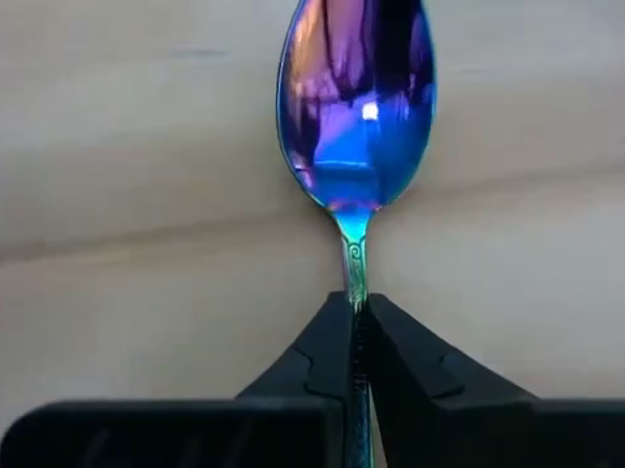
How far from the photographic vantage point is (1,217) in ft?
0.399

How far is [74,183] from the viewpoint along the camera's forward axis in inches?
4.84

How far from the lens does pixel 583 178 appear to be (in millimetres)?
122

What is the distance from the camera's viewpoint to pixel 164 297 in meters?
0.117

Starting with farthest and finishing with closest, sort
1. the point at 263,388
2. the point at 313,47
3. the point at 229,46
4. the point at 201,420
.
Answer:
the point at 229,46 > the point at 313,47 > the point at 263,388 > the point at 201,420

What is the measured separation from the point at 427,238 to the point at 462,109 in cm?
4.1

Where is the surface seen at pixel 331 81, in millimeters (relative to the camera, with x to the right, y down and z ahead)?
(5, -39, 107)

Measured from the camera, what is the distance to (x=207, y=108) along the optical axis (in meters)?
0.126

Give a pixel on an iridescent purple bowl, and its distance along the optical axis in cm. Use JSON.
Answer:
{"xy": [354, 105], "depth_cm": 10.7}

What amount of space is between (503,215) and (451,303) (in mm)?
30

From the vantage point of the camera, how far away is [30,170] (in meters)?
0.124

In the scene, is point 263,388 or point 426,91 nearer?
point 263,388

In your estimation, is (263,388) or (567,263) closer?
(263,388)

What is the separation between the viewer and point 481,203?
0.121 m

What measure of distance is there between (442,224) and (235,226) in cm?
5.9

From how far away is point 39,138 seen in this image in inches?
4.94

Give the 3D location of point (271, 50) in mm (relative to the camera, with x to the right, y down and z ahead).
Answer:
(-13, -56, 129)

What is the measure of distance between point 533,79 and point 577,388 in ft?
0.297
